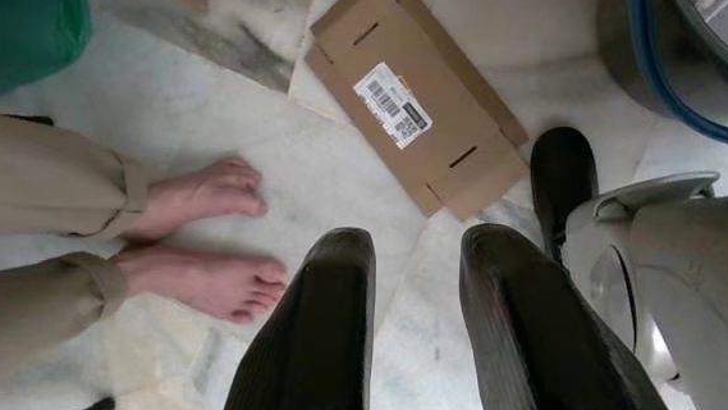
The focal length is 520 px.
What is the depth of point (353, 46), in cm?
62.4
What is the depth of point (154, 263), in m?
0.646
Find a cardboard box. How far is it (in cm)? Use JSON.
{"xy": [403, 80], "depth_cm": 61.3}
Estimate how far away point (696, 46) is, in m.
0.319
